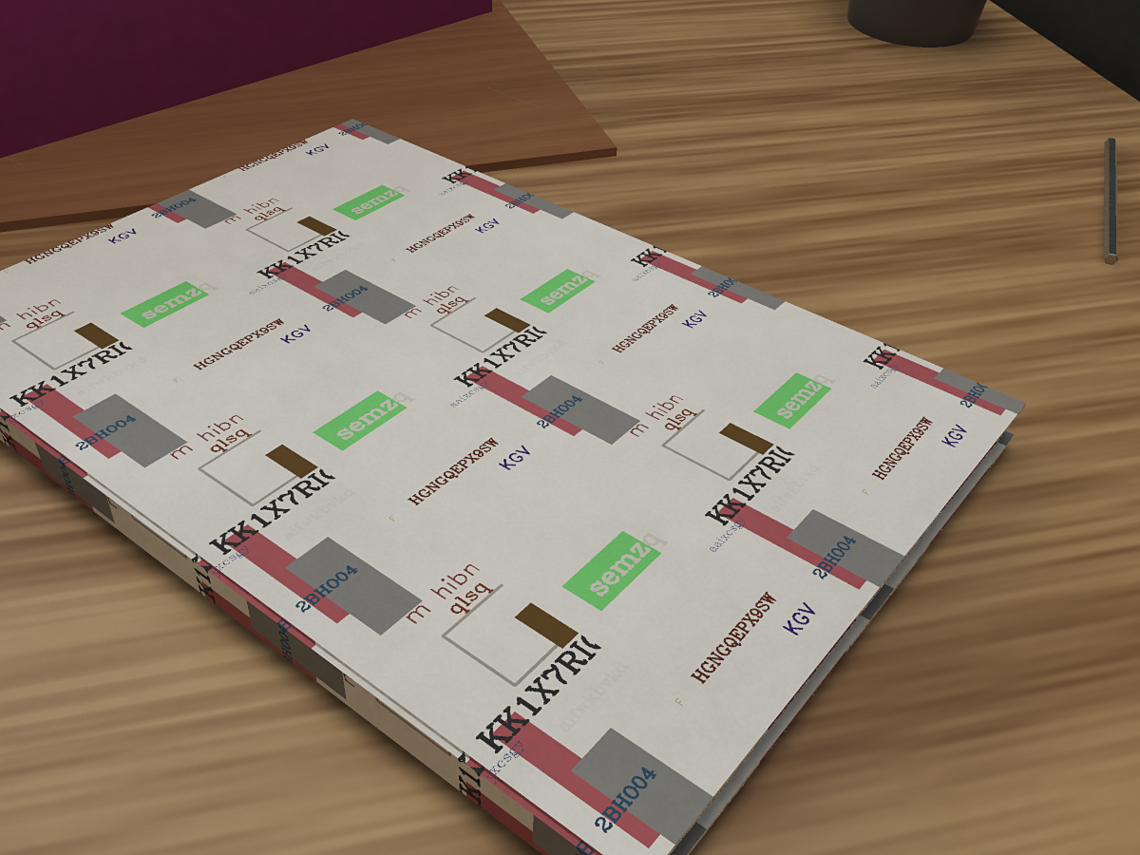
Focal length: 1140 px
What is the distance between point column 576, row 663 and point column 788, row 644, measured point to point (cm)?
Answer: 3.7 cm
closest to cam between point column 788, row 644 and point column 20, row 190?
Answer: point column 788, row 644
Where along the depth axis is point column 499, row 302, counting from the camera (cm)?
Answer: 27.7 cm
